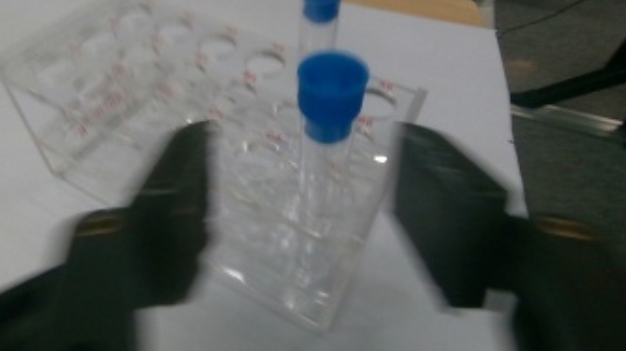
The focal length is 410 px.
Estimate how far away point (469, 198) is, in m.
0.068
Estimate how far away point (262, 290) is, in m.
0.174
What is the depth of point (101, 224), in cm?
6.6
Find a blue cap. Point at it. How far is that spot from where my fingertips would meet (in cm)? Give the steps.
Where the fingertips would meet: pixel (294, 155), depth ≈ 11.2 cm
Blue cap: pixel (333, 71), depth ≈ 9.4 cm
Forward = object depth - fingertip depth = 9.4 - 11.2 = -1.8 cm
Right of the fingertips ≈ 0.8 cm
Down from the fingertips ≈ -2.0 cm
Distance = √(forward² + right² + down²) = √((-1.8)² + 0.8² + (-2.0)²) = 2.8 cm
